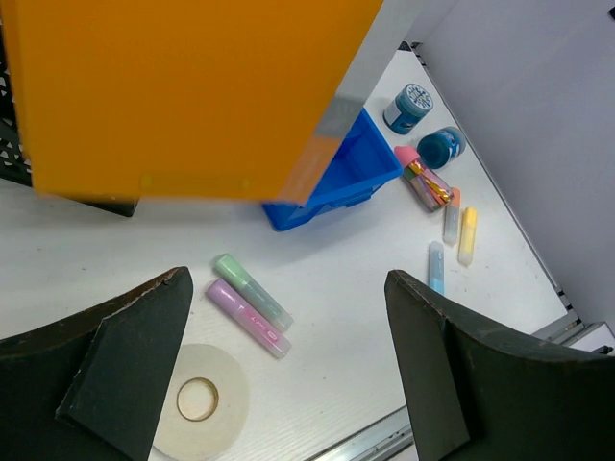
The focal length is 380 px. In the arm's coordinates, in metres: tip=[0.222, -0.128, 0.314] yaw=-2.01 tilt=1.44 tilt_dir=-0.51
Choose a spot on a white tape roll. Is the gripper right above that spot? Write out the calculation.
White tape roll: at (197, 403)
Where the gripper would land: (171, 386)
Offset right in the image: about 0.028 m
Offset up in the image: about -0.015 m
Image right, in the arm's axes = (cos(yaw), sin(yaw)) = (cos(-2.01), sin(-2.01)) = (-0.425, -0.905)
Image up, in the arm's axes = (-sin(yaw), cos(yaw)) = (0.905, -0.425)
Move = offset right * image right + offset up * image up = 0.028 * (-0.425, -0.905) + (-0.015) * (0.905, -0.425) = (-0.025, -0.019) m
New position = tip + move = (0.222, -0.128) + (-0.025, -0.019) = (0.197, -0.147) m
Length of the move = sqrt((-0.025)^2 + (-0.019)^2) = 0.031 m
Lined up (within 0.02 m)? 0.031 >= 0.02, so no
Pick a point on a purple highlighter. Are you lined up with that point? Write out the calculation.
Purple highlighter: at (247, 319)
Where the gripper would land: (171, 386)
Offset right in the image: about 0.070 m
Offset up in the image: about 0.075 m
Image right, in the arm's axes = (cos(yaw), sin(yaw)) = (cos(-2.01), sin(-2.01)) = (-0.425, -0.905)
Image up, in the arm's axes = (-sin(yaw), cos(yaw)) = (0.905, -0.425)
Move = offset right * image right + offset up * image up = 0.070 * (-0.425, -0.905) + 0.075 * (0.905, -0.425) = (0.038, -0.095) m
New position = tip + move = (0.222, -0.128) + (0.038, -0.095) = (0.260, -0.223) m
Length of the move = sqrt(0.038^2 + (-0.095)^2) = 0.102 m
Lined up (within 0.02 m)? 0.102 >= 0.02, so no
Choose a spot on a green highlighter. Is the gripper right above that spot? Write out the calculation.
Green highlighter: at (252, 290)
Where the gripper would land: (171, 386)
Offset right in the image: about 0.072 m
Offset up in the image: about 0.110 m
Image right, in the arm's axes = (cos(yaw), sin(yaw)) = (cos(-2.01), sin(-2.01)) = (-0.425, -0.905)
Image up, in the arm's axes = (-sin(yaw), cos(yaw)) = (0.905, -0.425)
Move = offset right * image right + offset up * image up = 0.072 * (-0.425, -0.905) + 0.110 * (0.905, -0.425) = (0.069, -0.112) m
New position = tip + move = (0.222, -0.128) + (0.069, -0.112) = (0.291, -0.240) m
Length of the move = sqrt(0.069^2 + (-0.112)^2) = 0.132 m
Lined up (within 0.02 m)? 0.132 >= 0.02, so no
